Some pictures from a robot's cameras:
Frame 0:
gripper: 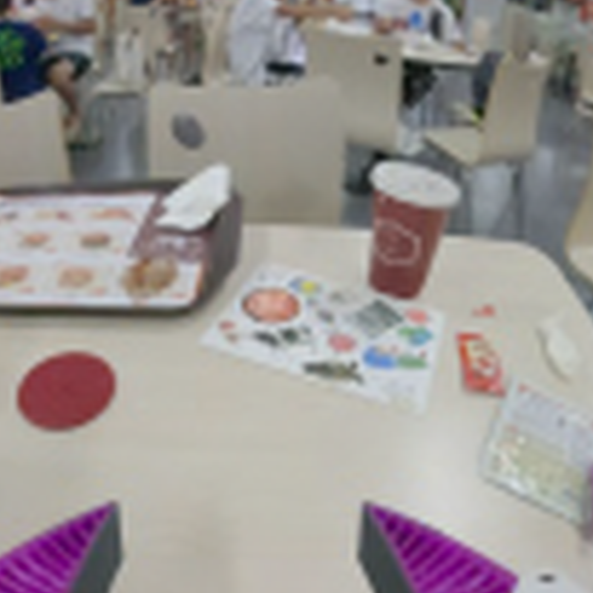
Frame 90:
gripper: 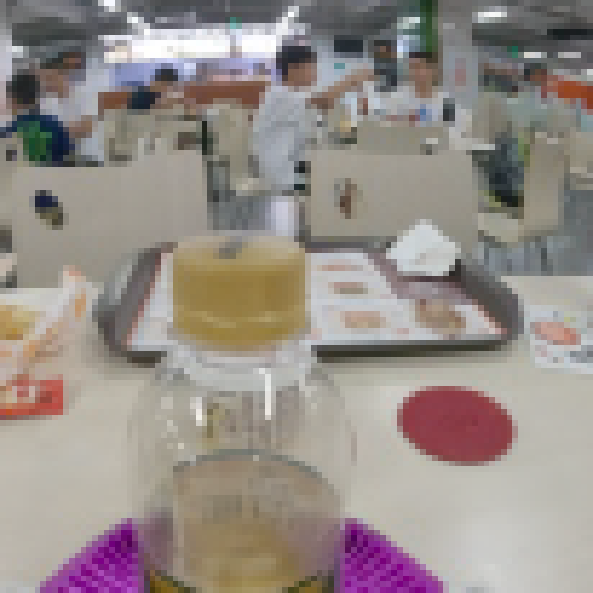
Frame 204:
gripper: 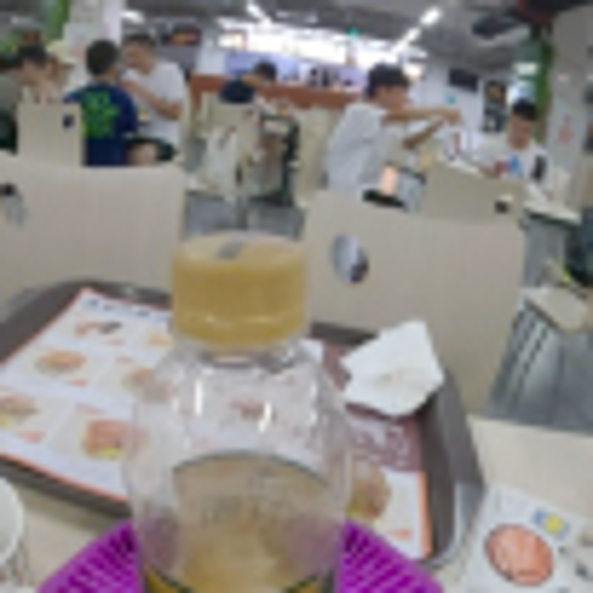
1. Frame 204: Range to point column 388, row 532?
I'd estimate 29.5 cm.
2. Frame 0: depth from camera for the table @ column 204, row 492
Estimated at 33.5 cm.
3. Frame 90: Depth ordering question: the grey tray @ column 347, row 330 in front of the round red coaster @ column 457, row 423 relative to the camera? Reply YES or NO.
NO.
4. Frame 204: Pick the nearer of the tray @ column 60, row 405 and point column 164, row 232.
The tray @ column 60, row 405 is closest.
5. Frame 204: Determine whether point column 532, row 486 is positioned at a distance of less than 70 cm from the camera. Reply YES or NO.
YES.
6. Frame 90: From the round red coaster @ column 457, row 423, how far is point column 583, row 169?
Approximately 487.6 cm.
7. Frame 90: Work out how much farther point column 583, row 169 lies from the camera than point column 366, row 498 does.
Roughly 390.2 cm farther from the camera.
